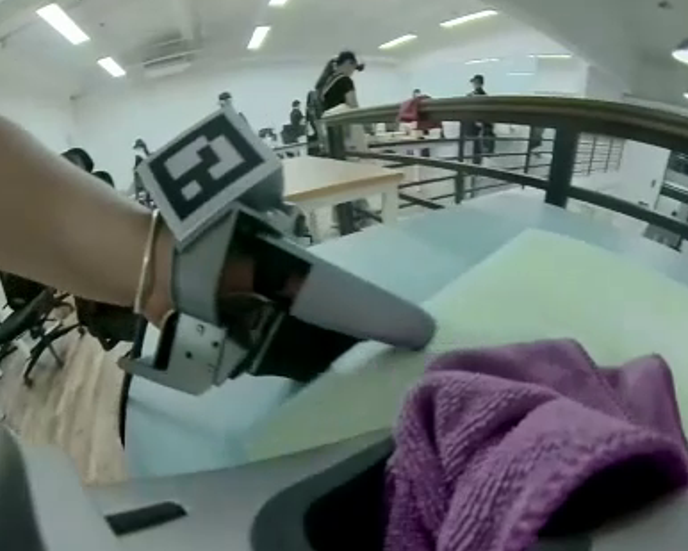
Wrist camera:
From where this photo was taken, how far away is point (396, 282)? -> 32.4 cm
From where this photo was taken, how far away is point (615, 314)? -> 12.5 cm
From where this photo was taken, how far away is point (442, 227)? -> 45.8 cm
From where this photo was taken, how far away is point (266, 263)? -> 14.0 cm
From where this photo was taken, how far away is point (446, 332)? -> 15.5 cm
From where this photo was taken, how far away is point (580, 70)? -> 280.6 cm
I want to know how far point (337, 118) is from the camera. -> 159.2 cm
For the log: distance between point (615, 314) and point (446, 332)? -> 13.0 cm
